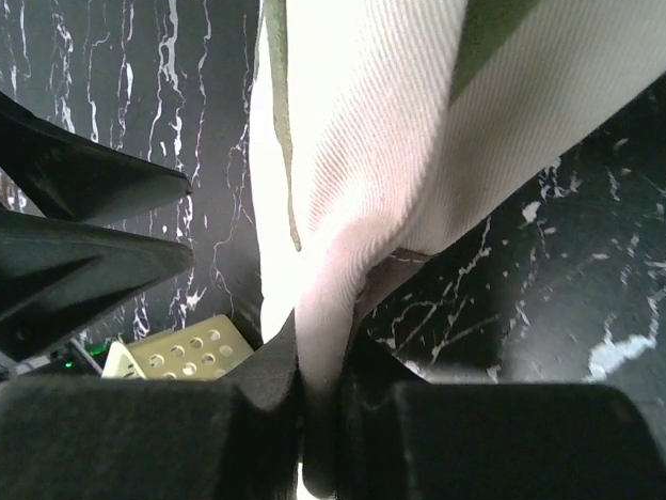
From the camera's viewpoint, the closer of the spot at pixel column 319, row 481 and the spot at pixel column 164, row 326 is the spot at pixel column 319, row 481.
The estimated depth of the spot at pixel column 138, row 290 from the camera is 7.0 inches.
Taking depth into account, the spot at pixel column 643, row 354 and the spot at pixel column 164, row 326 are 14.5 inches apart.
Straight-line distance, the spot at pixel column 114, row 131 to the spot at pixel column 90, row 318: 9.9 inches.
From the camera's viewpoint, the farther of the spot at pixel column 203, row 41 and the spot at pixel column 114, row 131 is the spot at pixel column 114, row 131.
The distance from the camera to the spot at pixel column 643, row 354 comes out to 6.6 inches.
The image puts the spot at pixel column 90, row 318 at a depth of 6.9 inches.
